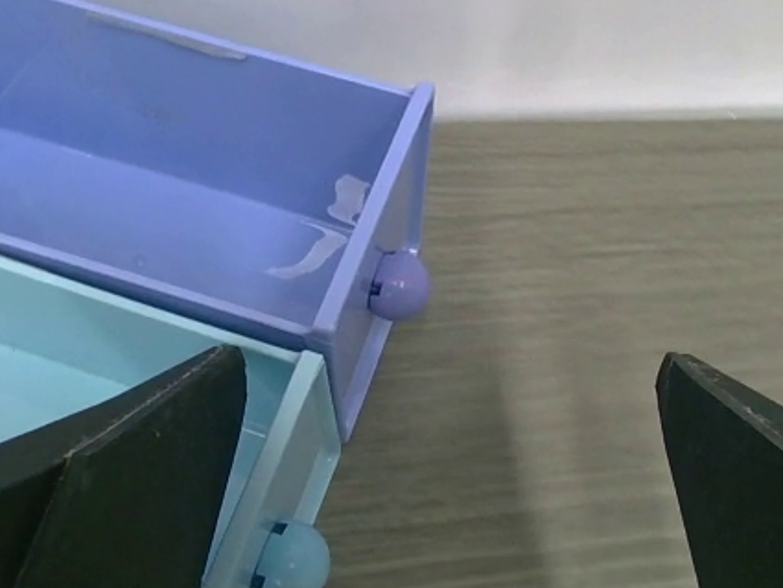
Input: Distance of the violet-blue bin at (214, 181) from the gripper fingertips, in centimeters? Just the number.
Output: 13.2
